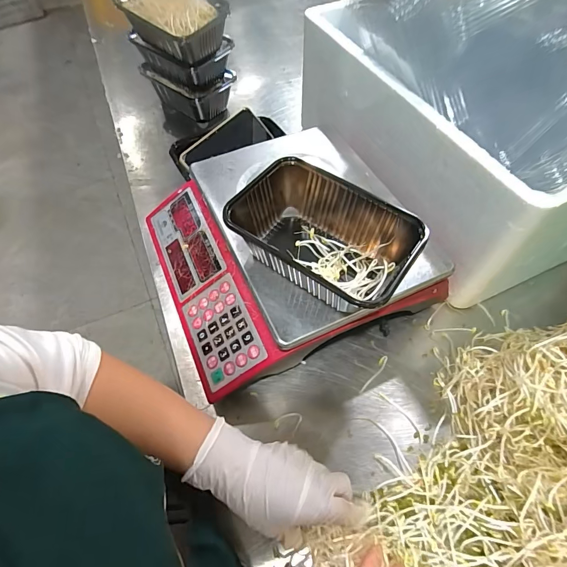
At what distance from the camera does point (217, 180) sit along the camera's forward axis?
484 millimetres

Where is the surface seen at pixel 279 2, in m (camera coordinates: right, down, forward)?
(-0.011, -0.821, 1.058)

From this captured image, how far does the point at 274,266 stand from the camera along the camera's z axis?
1.304 feet

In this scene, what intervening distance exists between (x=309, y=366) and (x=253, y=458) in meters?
0.16

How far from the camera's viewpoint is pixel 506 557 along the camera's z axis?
13.15 inches

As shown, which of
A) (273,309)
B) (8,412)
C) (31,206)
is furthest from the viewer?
(31,206)

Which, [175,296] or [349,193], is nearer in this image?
[349,193]

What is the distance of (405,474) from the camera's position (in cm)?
38.3

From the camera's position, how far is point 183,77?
670 millimetres

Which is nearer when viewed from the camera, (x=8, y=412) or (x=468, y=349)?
(x=8, y=412)

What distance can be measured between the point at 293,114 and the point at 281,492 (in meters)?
0.70

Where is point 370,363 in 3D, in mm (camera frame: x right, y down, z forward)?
(110, 101, 455)

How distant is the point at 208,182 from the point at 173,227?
8.5cm

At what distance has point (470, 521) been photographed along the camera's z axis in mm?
358

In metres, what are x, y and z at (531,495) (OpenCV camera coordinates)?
(0.238, 0.204, 0.348)

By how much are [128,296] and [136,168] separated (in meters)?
0.96

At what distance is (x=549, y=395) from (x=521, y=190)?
8.50 inches

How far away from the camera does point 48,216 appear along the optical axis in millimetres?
1883

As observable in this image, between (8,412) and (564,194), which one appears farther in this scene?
(564,194)

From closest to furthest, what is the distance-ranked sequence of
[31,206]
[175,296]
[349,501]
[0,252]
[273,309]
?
[349,501] → [273,309] → [175,296] → [0,252] → [31,206]

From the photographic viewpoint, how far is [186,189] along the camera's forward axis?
1.709 feet

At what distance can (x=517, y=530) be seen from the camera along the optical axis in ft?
1.13

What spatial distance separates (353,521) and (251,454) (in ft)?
0.34
